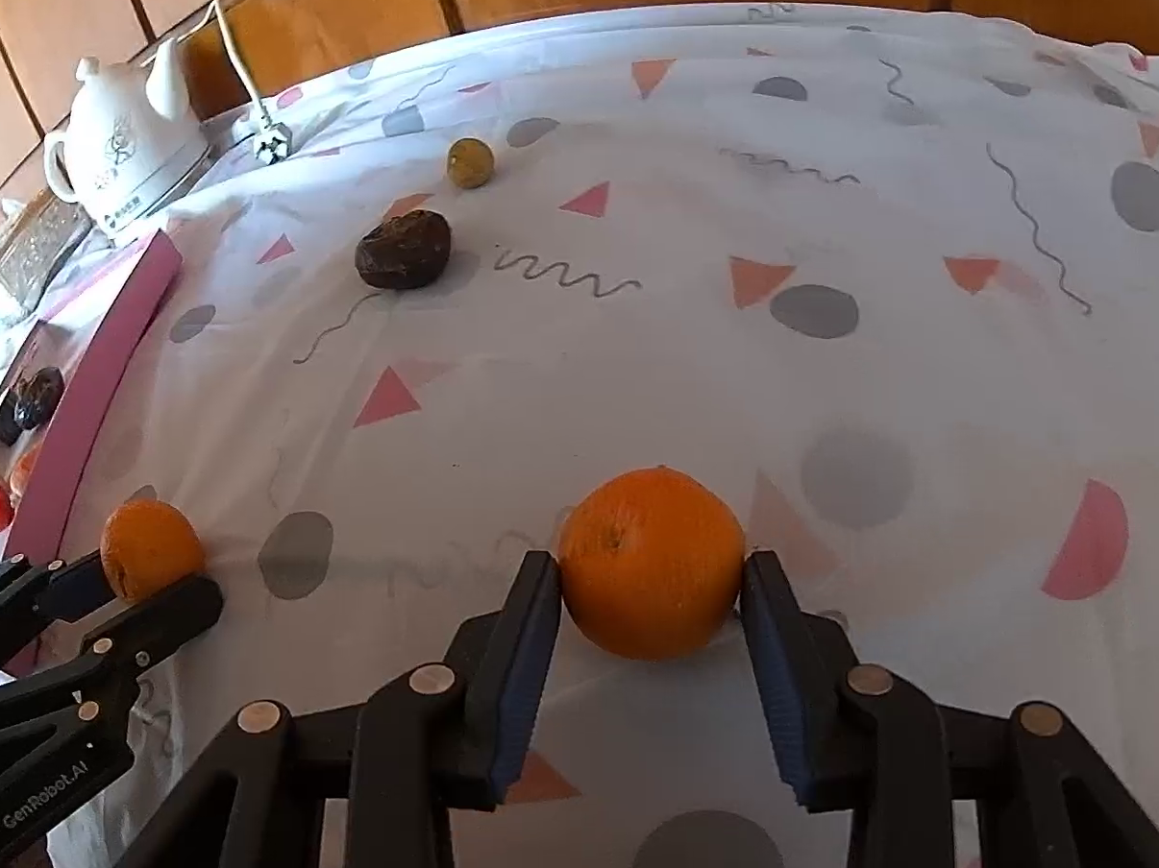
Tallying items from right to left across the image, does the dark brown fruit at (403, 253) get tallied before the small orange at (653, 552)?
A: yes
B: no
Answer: B
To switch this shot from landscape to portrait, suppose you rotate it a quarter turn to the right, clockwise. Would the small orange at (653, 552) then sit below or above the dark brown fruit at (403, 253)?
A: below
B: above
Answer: A
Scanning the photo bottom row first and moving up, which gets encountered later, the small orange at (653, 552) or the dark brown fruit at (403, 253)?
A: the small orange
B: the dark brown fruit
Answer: B
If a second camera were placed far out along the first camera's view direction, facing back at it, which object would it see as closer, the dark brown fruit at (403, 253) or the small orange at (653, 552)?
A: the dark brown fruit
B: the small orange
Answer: A
